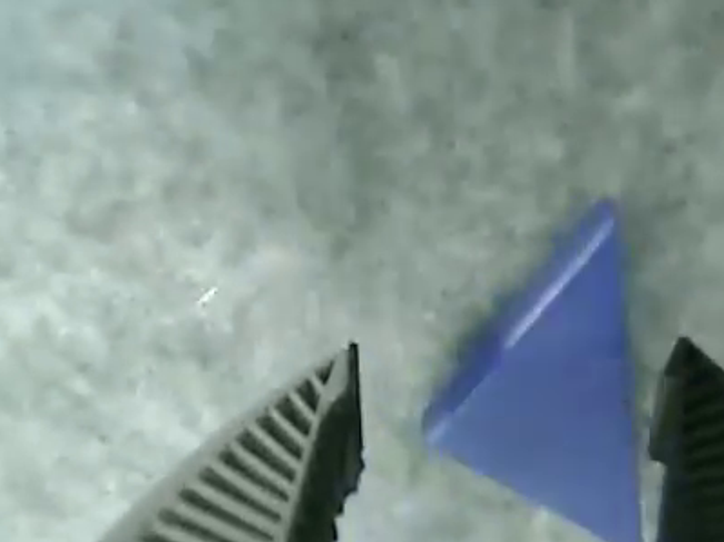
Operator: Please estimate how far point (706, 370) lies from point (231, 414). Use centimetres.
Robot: 7.4 centimetres.
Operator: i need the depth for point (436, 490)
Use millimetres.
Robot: 142 millimetres.
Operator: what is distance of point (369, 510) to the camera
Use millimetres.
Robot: 144 millimetres.
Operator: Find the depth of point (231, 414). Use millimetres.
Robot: 136 millimetres.
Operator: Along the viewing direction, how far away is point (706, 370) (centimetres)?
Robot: 11.1 centimetres.
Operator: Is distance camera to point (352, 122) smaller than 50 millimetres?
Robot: No.
